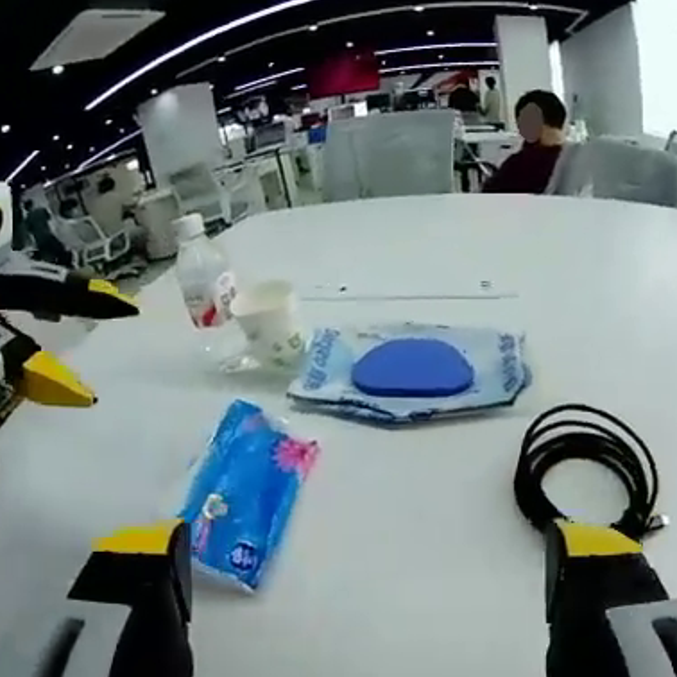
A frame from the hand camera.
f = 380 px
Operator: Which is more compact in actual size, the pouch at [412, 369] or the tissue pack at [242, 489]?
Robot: the tissue pack
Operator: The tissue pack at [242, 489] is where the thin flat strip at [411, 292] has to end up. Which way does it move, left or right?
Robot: left
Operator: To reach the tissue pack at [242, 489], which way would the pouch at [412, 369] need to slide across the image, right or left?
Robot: left
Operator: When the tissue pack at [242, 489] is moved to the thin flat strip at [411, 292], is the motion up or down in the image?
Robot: up
